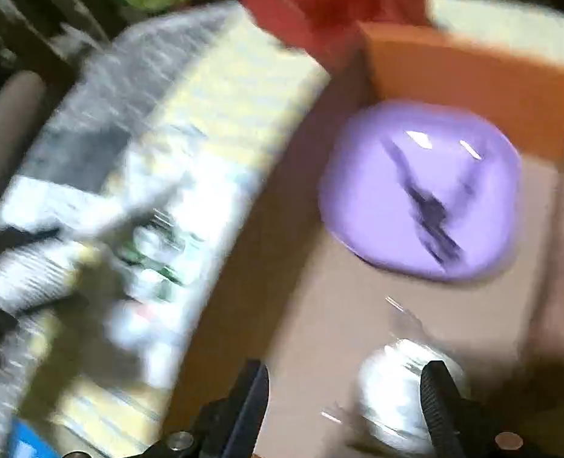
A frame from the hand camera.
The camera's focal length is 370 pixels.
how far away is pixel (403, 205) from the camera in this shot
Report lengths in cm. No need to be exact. Pixel (403, 205) sits about 26 centimeters away.
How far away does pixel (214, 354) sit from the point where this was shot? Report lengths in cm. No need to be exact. It's about 20 centimeters away.
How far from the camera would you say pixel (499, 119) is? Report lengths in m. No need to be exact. 0.23 meters, roughly.
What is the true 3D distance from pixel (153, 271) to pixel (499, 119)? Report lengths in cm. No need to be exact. Straight line: 31 centimeters.
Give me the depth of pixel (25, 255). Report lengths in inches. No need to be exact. Pixel (25, 255) sits about 17 inches away.
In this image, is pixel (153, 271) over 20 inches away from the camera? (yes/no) no
